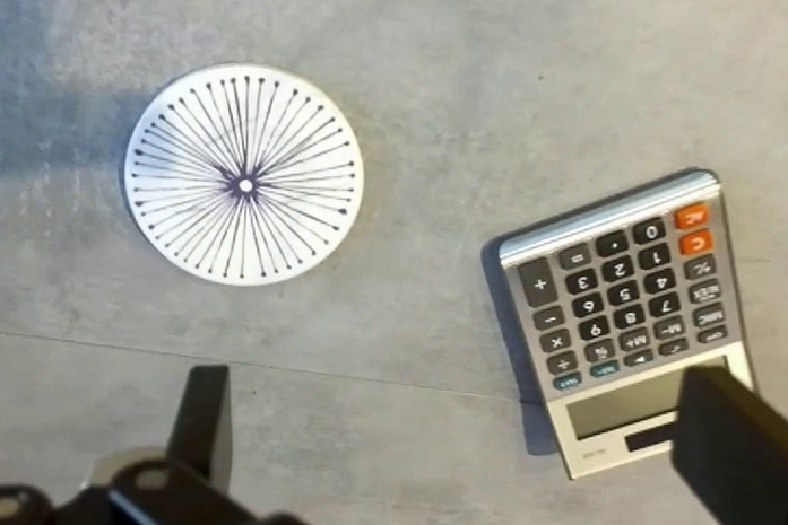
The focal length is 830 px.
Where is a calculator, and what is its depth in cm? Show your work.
Position in the image: (616, 270)
Opposite edges: (531, 354), (736, 292)
Apparent span = √((736 − 531)² + (354 − 292)²) = 214 px
Physical span ≈ 9.9 cm
Depth = focal length × physical span / apparent span = 830 × 9.9 / 214 = 38.4 cm
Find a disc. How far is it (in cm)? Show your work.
Position in the image: (244, 159)
Opposite edges: (124, 175), (362, 175)
Apparent span = 362 − 124 = 238 px
Physical span ≈ 10.4 cm
Depth = focal length × physical span / apparent span = 830 × 10.4 / 238 = 36.3 cm
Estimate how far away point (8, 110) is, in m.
0.349
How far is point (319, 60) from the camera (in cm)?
34.2
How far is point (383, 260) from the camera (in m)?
0.393
